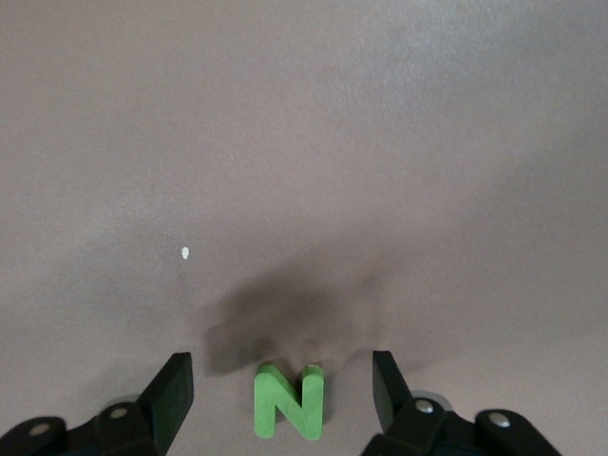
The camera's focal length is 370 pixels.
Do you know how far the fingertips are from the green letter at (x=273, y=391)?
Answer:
1.3 cm
